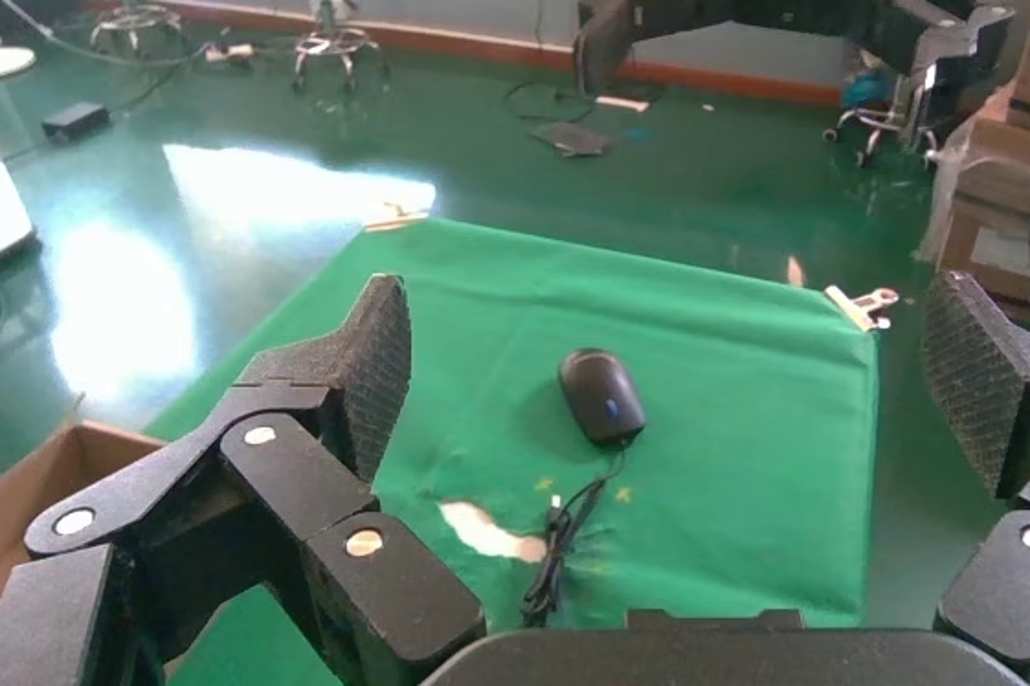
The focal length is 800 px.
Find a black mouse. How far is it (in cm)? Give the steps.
Location: (601, 395)
Edges: (578, 350), (625, 444)
Apparent span = √((625 - 578)² + (444 - 350)²) = 105 px
Physical span ≈ 9.1 cm
Distance = focal length × physical span / apparent span = 800 × 9.1 / 105 = 69.3 cm
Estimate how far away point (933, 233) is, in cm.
219.3
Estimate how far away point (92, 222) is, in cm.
234.8
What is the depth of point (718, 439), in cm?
68.9
